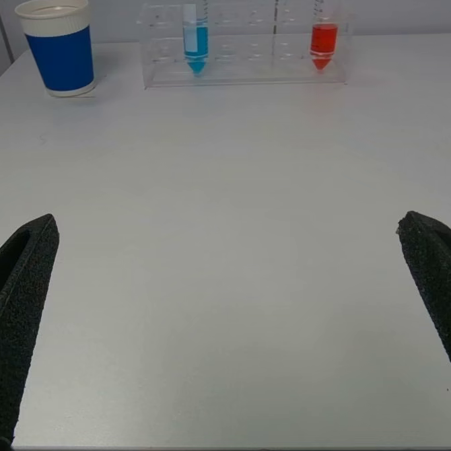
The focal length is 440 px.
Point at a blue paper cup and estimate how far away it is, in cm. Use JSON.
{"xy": [64, 62], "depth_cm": 48.3}
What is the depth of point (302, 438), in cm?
21.0
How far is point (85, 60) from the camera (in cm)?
49.4
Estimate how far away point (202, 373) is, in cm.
23.8
